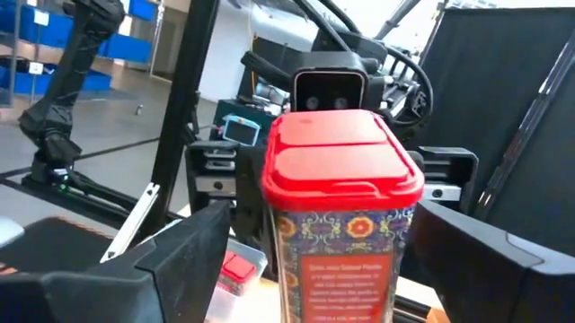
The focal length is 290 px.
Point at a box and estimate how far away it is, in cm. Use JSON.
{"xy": [342, 176], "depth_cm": 8.1}
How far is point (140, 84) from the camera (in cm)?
476.1
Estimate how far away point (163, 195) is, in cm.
54.4
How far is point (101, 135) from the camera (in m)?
3.239
